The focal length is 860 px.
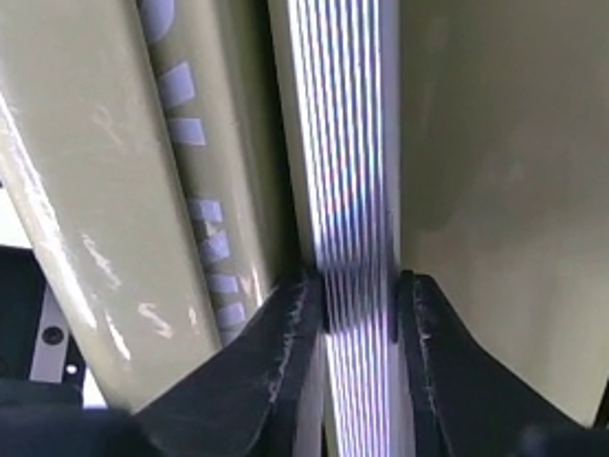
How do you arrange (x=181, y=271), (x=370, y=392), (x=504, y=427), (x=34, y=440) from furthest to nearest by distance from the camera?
1. (x=370, y=392)
2. (x=181, y=271)
3. (x=504, y=427)
4. (x=34, y=440)

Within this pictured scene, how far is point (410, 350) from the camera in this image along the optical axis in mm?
104

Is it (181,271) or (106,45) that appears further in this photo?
(181,271)

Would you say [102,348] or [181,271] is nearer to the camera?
[181,271]

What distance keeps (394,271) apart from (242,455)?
8.1cm

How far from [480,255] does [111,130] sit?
0.240 ft

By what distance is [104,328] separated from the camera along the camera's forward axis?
16.2cm

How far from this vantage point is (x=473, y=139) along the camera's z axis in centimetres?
14.1

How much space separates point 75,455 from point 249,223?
0.101m

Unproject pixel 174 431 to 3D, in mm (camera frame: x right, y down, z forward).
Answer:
(-11, 18, 78)

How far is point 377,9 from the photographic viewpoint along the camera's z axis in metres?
0.109

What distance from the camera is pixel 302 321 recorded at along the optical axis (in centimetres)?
11.5

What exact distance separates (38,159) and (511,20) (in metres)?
0.073

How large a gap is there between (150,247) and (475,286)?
64mm

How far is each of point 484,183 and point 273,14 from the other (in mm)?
52

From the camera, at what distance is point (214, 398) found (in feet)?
0.293

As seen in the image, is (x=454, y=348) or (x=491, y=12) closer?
(x=454, y=348)

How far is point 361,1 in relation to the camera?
10.8 cm

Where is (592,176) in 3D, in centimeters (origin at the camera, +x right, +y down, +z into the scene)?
(4.9, -0.9, 14.4)

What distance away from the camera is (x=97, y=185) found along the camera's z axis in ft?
0.439

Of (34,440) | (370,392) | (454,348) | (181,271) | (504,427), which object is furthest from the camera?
(370,392)

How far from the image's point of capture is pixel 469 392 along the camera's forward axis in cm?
8.9

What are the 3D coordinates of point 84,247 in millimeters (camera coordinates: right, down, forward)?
(-36, 3, 145)
